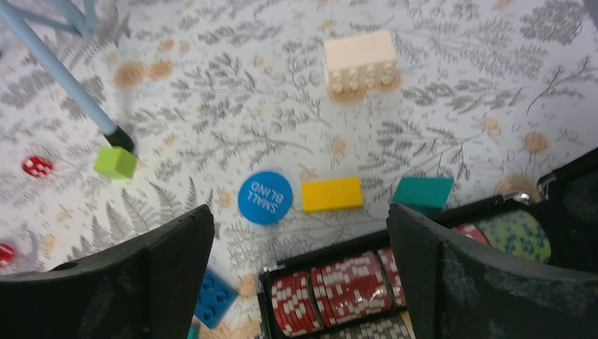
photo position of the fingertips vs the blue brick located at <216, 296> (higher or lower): Higher.
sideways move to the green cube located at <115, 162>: Left by 17.8 cm.
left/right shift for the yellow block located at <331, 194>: Right by 2.6 cm.
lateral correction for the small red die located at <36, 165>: Left.
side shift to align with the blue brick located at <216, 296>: Left by 6.7 cm.
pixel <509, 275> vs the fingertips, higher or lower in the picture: Lower.
